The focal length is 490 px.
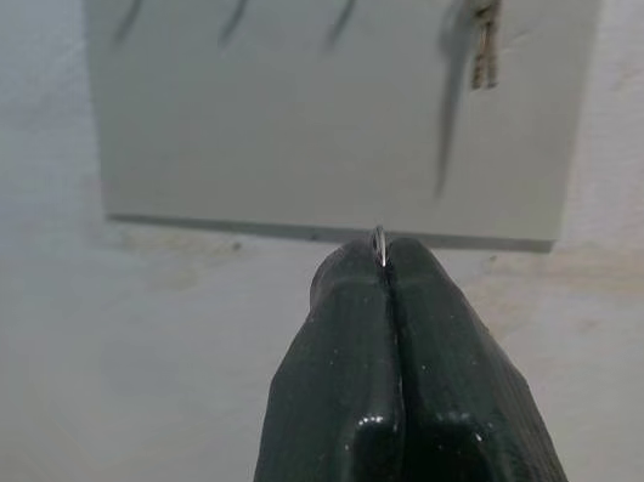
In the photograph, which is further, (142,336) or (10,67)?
(142,336)

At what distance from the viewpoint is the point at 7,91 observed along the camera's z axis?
0.321 m

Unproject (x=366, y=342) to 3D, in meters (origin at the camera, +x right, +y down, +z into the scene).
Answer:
(0.006, 0.013, 0.064)

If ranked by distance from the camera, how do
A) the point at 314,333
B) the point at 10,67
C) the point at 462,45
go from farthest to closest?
the point at 10,67 > the point at 462,45 > the point at 314,333

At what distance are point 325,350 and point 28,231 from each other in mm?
357

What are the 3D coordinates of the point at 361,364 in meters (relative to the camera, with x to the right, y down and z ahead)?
(0.005, 0.015, 0.061)

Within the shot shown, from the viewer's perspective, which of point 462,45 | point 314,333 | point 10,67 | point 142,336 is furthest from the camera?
point 142,336

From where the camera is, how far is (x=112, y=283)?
1.174ft

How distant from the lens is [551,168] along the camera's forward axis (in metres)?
0.286

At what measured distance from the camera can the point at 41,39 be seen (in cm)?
30.5

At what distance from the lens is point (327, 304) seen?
0.239 ft

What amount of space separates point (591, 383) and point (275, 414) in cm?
34.0

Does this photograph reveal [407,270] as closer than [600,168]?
Yes

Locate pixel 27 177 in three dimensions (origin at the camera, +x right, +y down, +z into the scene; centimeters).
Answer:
(-20.1, -4.3, 33.9)

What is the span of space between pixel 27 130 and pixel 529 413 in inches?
14.11

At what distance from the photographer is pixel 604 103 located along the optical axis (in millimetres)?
272

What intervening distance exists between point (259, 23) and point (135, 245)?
171mm

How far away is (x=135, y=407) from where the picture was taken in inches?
15.49

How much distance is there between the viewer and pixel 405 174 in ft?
0.973

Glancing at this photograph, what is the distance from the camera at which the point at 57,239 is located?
0.352 meters

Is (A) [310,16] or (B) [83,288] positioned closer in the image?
(A) [310,16]

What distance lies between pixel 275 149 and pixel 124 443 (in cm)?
27.8

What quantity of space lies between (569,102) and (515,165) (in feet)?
0.145
